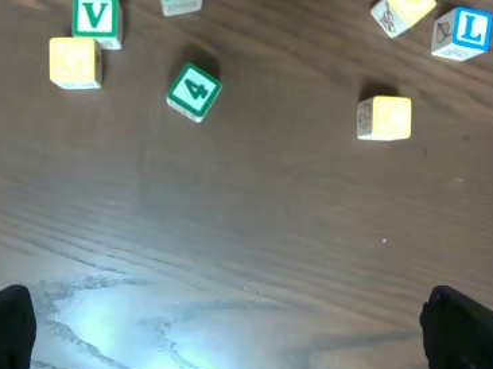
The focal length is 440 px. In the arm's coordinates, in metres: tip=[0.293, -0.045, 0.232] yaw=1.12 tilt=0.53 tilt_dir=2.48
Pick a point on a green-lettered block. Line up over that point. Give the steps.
Green-lettered block: at (197, 88)
Spot straight below the gripper: (184, 219)
Gap right in the image ≈ 0.006 m
Gap up in the image ≈ 0.094 m
Image right, in the arm's axes = (cos(yaw), sin(yaw)) = (cos(1.12), sin(1.12)) = (0.436, 0.900)
Image up, in the arm's axes = (-sin(yaw), cos(yaw)) = (-0.900, 0.436)
Move = gap right · image right + gap up · image up = 0.006 · (0.436, 0.900) + 0.094 · (-0.900, 0.436) = (-0.082, 0.046) m
Goal = tip + move = (0.293, -0.045) + (-0.082, 0.046) = (0.211, 0.001) m
Length of the move = √((-0.082)² + 0.046²) = 0.094 m
Lined up before the move (within 0.02 m)? 0.094 ≥ 0.02, so no
